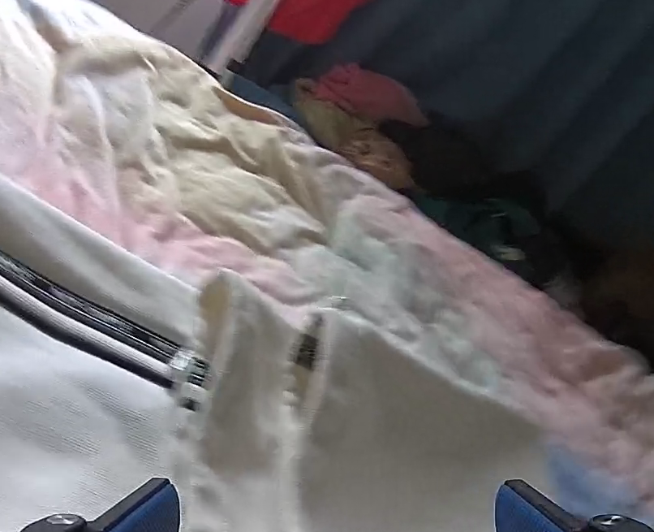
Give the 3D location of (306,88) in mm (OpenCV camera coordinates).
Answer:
(-57, -485, 1593)

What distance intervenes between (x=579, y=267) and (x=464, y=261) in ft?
4.541

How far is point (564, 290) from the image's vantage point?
64.13 inches

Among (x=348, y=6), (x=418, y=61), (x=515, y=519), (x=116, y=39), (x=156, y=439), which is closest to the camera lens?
(x=515, y=519)

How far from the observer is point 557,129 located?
1.850 m

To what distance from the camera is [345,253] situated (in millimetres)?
599

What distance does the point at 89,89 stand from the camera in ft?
1.619

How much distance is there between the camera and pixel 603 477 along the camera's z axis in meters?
0.560

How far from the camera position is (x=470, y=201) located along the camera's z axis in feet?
4.942

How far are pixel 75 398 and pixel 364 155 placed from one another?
122.9 centimetres

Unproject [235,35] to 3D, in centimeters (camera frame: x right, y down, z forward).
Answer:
(-19.4, -49.4, 120.4)

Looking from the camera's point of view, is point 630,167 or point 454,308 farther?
point 630,167

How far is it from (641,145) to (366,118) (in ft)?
3.369

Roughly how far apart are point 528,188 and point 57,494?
1.674m

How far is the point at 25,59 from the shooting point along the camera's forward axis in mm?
460

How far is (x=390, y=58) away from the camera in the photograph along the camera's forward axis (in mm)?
1765

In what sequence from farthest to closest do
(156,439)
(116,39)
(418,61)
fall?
(418,61)
(116,39)
(156,439)

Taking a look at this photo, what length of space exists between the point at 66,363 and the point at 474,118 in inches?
70.02

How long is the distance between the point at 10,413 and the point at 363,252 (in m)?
0.439

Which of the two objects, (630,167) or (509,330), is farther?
(630,167)

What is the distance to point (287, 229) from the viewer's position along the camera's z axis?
1.803 feet

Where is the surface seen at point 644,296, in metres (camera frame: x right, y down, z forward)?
(0.988, 0.074, 1.684)

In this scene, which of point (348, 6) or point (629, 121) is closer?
point (348, 6)
